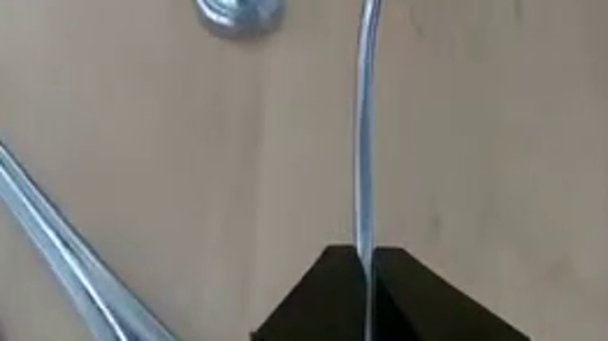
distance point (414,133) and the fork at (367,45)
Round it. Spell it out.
two centimetres
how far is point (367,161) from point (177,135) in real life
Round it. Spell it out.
four centimetres
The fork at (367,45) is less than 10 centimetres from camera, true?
no
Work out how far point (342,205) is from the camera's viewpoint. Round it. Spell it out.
fifteen centimetres
